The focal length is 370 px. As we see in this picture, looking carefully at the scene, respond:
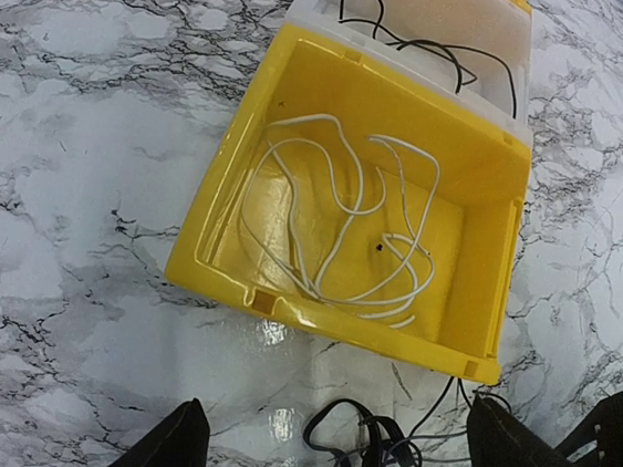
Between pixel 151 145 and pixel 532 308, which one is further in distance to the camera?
pixel 532 308

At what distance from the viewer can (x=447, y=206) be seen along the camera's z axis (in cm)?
23.5

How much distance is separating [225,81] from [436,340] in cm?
20.9

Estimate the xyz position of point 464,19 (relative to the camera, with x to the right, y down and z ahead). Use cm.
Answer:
(10.7, -15.3, 22.1)

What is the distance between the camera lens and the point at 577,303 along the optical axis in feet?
0.858

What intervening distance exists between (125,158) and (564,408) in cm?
37.4

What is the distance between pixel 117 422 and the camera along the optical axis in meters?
0.167

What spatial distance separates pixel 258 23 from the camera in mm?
232

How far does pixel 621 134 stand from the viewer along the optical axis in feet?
1.111

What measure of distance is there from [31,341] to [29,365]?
1.4 centimetres

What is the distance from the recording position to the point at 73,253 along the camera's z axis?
0.583 feet

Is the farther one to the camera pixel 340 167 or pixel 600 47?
pixel 600 47

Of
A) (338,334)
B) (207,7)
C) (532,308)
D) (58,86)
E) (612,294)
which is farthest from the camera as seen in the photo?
(612,294)

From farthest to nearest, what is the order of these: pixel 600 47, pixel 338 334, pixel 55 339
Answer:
pixel 600 47 → pixel 55 339 → pixel 338 334

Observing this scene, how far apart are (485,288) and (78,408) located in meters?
0.239

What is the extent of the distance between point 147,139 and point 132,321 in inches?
4.02

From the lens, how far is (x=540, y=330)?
0.245 meters

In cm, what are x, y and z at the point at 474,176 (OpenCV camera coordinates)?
(9.3, -3.3, 19.8)

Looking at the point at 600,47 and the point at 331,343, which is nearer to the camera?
the point at 331,343

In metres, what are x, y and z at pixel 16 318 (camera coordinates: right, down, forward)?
(-0.166, 0.047, 0.161)

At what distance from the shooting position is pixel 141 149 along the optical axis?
19.7 centimetres

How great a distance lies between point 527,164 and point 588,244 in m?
0.184

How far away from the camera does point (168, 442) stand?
0.073 meters
